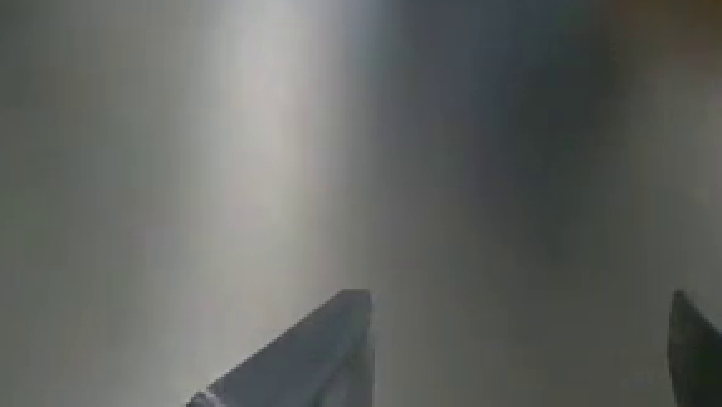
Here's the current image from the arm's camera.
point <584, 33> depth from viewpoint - 40 cm
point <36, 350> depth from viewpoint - 30 cm
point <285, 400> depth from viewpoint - 7 cm
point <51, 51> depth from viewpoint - 37 cm
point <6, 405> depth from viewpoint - 29 cm
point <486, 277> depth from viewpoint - 32 cm
